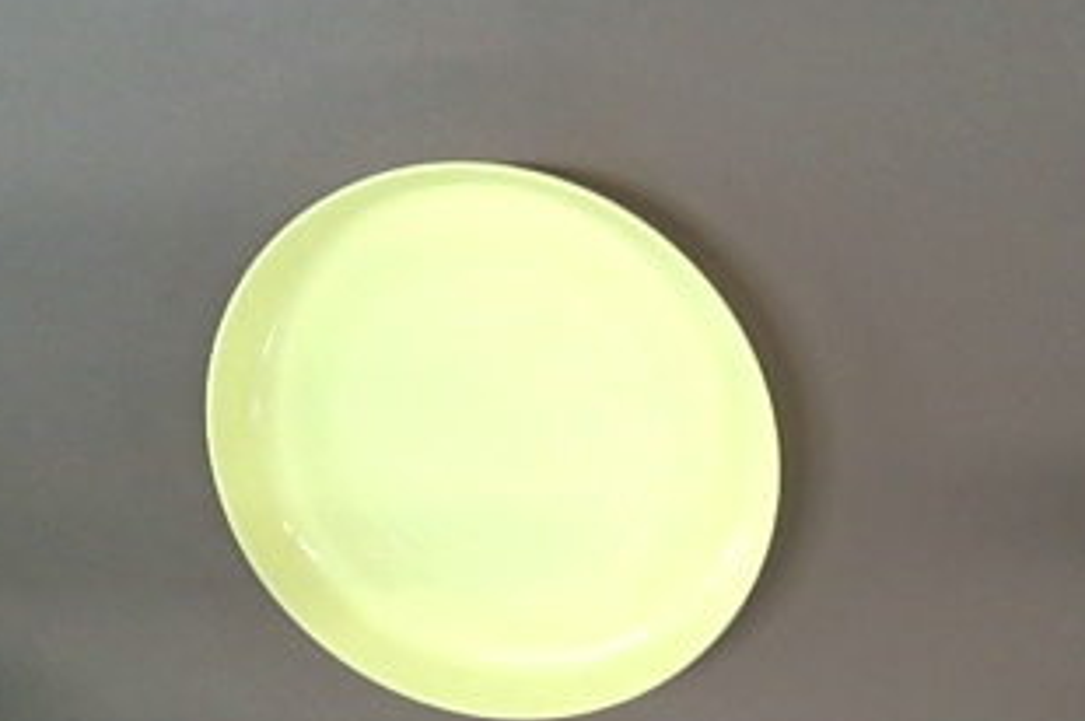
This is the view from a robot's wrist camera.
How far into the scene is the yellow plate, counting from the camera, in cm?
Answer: 43.3 centimeters
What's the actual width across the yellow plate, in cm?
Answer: 18.4 centimeters
